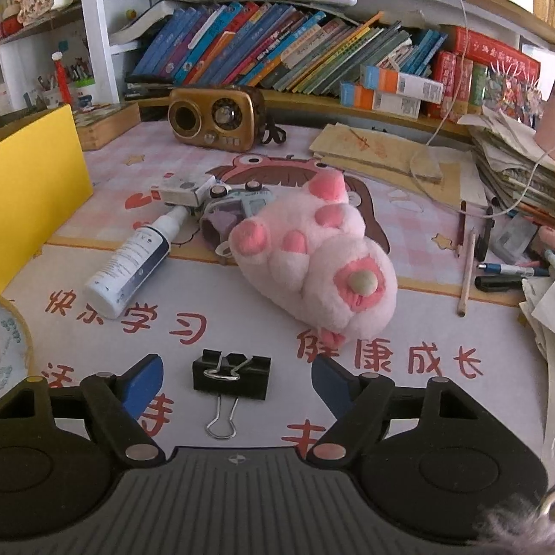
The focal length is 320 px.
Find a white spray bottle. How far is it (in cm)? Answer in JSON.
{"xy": [134, 265], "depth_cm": 21.5}
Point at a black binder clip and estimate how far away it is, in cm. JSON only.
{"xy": [231, 378], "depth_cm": 16.5}
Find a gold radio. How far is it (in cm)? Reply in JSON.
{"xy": [217, 118], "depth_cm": 37.3}
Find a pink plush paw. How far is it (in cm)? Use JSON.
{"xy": [315, 252], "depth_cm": 16.9}
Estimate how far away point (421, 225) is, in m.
0.28
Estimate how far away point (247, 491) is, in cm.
4.6
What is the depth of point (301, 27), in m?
0.42
